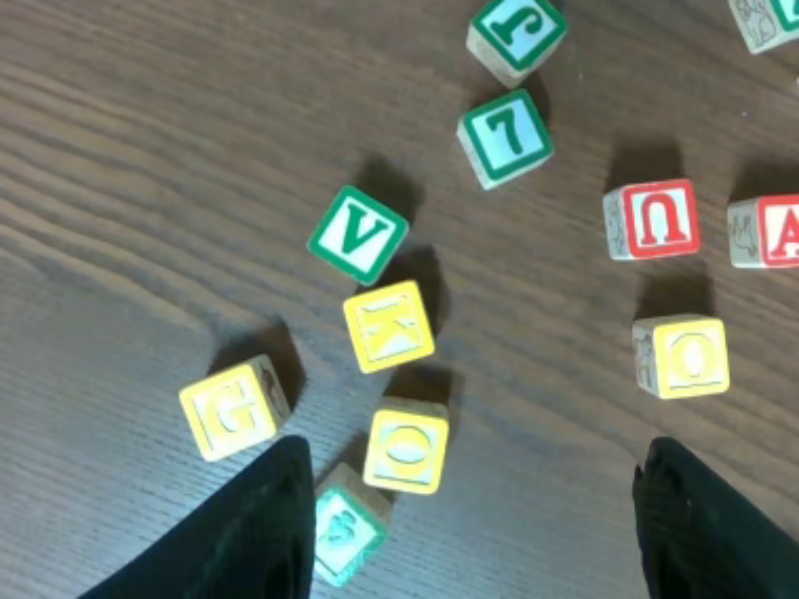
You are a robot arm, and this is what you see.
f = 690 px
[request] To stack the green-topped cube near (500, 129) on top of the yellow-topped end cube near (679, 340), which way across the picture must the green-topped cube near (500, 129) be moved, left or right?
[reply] Right
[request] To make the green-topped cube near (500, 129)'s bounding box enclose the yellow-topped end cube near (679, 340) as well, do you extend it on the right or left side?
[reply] Right
